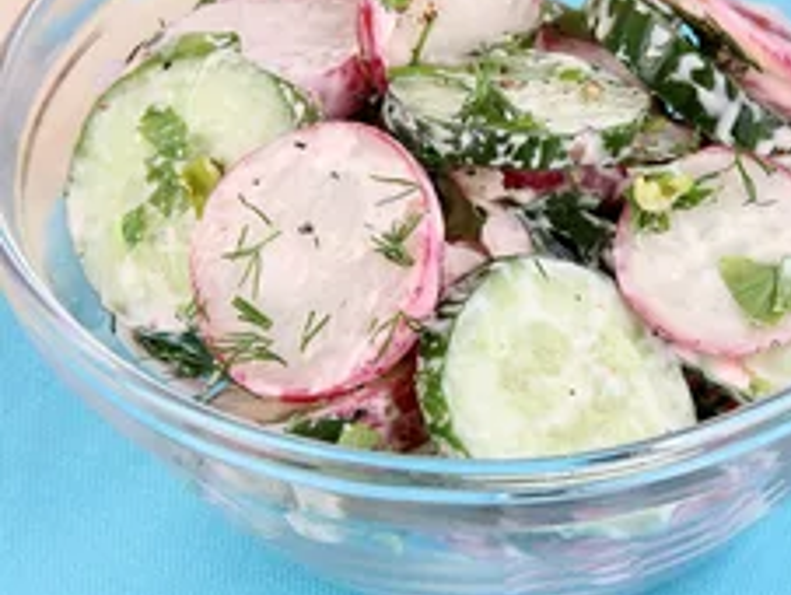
Q: width of the radish slice @ column 316, row 260?
A: roughly 3 cm
Q: Give the true size of the sliced cucumber @ column 166, row 169 along its longest axis.
A: roughly 3 cm
Q: distance camera the radish slice @ column 316, row 260
A: roughly 49 cm
Q: Tell me the distance from the viewpoint to the sliced cucumber @ column 166, row 169.
A: roughly 51 cm
